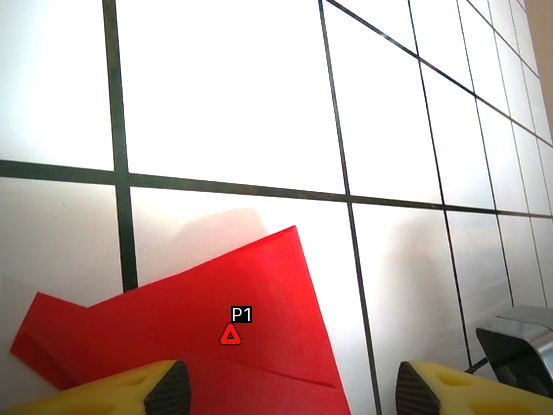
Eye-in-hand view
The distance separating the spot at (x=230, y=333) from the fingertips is 28 mm.
